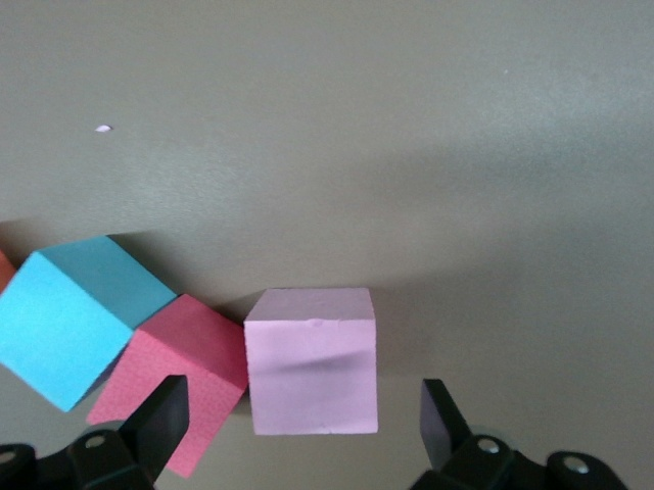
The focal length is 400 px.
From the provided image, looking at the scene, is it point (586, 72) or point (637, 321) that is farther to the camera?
point (637, 321)

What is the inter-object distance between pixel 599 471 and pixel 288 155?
0.20 metres

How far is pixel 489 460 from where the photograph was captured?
99mm

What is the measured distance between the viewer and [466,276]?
0.794 ft

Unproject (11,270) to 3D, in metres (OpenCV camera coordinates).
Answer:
(-0.199, 0.013, 0.245)

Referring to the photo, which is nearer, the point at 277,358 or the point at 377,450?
the point at 277,358

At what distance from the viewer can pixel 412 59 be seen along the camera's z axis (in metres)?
0.22

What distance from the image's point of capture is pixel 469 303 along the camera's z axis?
0.803 ft

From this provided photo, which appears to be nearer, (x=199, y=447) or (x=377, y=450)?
(x=199, y=447)

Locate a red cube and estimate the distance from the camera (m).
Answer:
[209,372], 0.194 m

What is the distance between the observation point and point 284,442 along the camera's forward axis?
0.863ft

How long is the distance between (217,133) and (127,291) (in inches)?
4.04

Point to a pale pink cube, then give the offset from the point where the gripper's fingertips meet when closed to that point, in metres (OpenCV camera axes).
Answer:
(311, 360), offset (0.001, -0.008, 0.027)

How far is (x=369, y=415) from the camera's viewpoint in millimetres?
195

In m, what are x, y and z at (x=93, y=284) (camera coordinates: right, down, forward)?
(-0.119, 0.018, 0.198)

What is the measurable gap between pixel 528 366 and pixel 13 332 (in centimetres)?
29.0

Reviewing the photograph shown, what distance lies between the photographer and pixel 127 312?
201 millimetres

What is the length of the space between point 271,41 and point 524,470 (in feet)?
0.75

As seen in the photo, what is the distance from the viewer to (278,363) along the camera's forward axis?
19.2 cm
